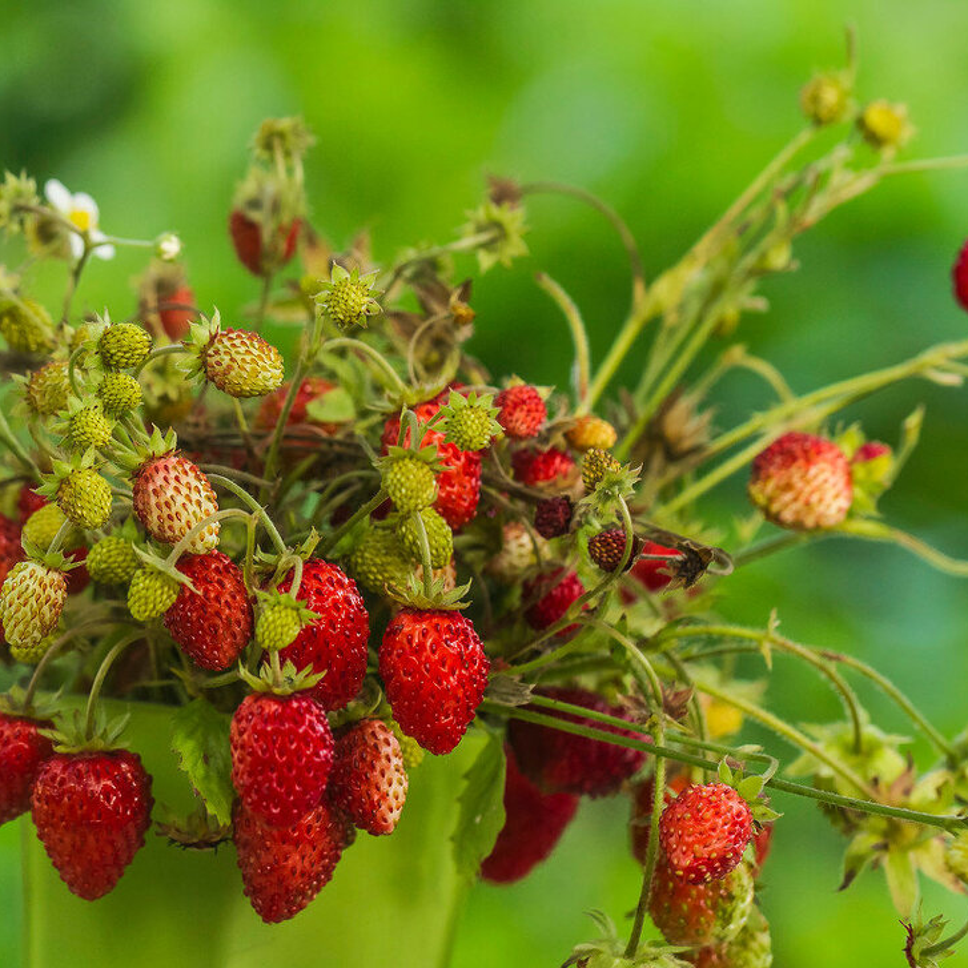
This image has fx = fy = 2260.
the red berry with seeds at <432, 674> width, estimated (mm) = 11
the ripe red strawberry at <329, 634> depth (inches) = 10
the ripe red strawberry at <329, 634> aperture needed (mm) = 10
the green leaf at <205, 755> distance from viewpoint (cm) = 25
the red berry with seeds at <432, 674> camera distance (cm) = 24
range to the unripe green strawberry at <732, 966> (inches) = 11
